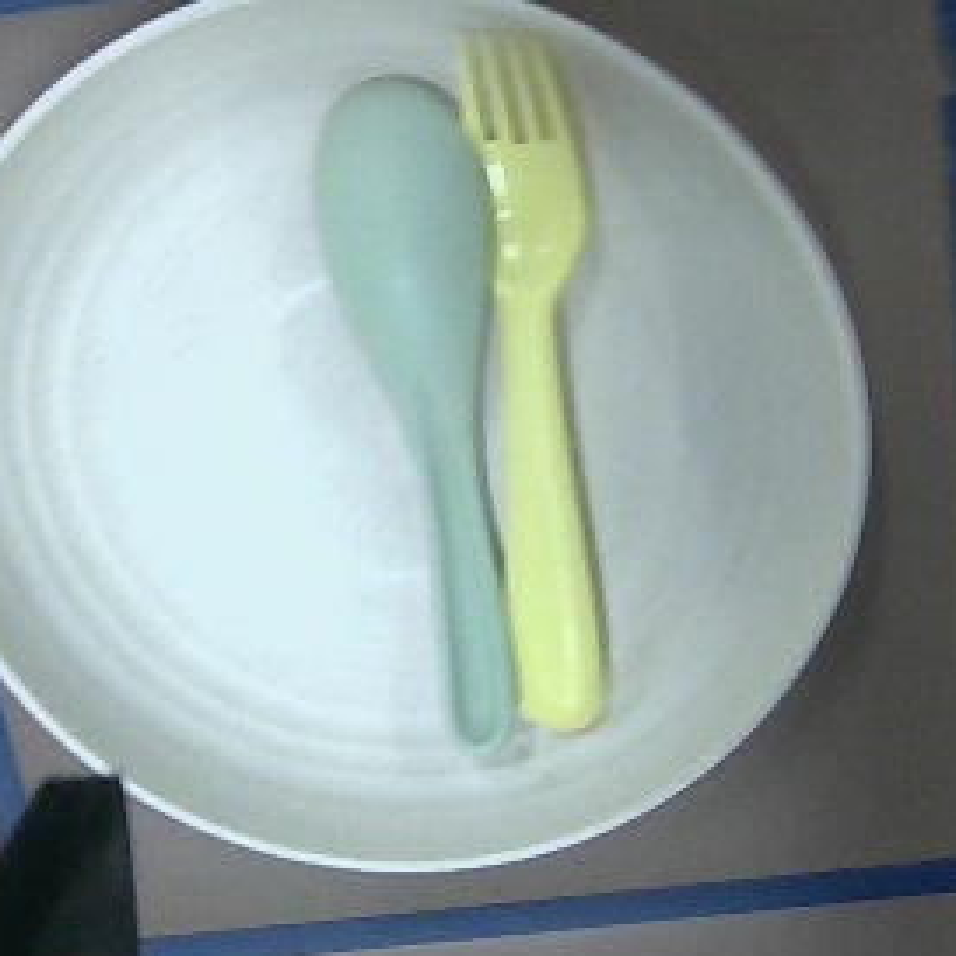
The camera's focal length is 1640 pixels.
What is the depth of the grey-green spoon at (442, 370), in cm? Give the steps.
True size ≈ 12.1 cm
Edges: (371, 83), (506, 623)
Size in the image = sqrt((506 - 371)^2 + (623 - 83)^2) = 557 px
Depth = focal length * true size / size in the image = 1640 * 12.1 / 557 = 35.6 cm
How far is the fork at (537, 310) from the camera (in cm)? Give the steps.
True size ≈ 15.2 cm
Edges: (513, 37), (576, 731)
Size in the image = sqrt((576 - 513)^2 + (731 - 37)^2) = 697 px
Depth = focal length * true size / size in the image = 1640 * 15.2 / 697 = 35.8 cm
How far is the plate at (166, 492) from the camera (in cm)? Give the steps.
True size ≈ 20.0 cm
Edges: (50, 89), (719, 757)
Size in the image = sqrt((719 - 50)^2 + (757 - 89)^2) = 945 px
Depth = focal length * true size / size in the image = 1640 * 20.0 / 945 = 34.7 cm
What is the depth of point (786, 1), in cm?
33.3
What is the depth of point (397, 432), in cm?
36.7
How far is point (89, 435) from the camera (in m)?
0.365
